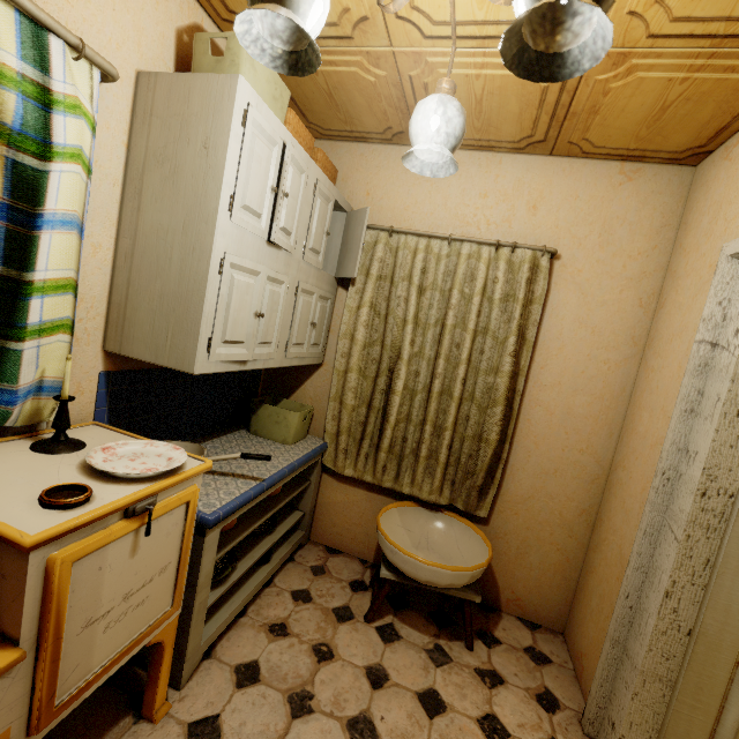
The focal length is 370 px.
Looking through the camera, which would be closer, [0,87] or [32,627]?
[32,627]

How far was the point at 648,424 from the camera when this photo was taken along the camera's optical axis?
1.94 m

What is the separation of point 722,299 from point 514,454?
1.33 meters

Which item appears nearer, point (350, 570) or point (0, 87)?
point (0, 87)

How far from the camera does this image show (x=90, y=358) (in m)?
1.53

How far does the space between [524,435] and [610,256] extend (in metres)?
1.20

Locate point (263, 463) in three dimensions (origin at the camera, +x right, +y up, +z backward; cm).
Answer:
(-59, -53, -207)

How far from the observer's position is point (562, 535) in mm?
2359

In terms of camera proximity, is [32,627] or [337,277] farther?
[337,277]

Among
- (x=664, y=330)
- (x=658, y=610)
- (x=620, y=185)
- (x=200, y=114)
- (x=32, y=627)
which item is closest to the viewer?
(x=32, y=627)

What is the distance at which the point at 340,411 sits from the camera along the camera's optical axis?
260 centimetres

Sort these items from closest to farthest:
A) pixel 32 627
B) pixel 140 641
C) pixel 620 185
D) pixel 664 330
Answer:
1. pixel 32 627
2. pixel 140 641
3. pixel 664 330
4. pixel 620 185

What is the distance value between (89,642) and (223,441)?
1272 mm

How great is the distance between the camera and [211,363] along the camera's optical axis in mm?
1537

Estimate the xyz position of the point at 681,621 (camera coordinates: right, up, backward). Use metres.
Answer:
(1.26, -1.02, -1.49)

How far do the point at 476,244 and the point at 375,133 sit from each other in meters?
1.00

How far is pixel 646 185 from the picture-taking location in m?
2.14

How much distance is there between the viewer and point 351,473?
2621 millimetres

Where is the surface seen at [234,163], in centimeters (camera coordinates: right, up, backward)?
(-51, 79, -141)

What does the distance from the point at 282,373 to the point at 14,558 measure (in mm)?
2021

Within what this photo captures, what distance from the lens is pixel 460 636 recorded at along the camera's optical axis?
2.19 meters

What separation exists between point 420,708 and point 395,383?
164cm

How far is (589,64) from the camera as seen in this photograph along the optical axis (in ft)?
2.49
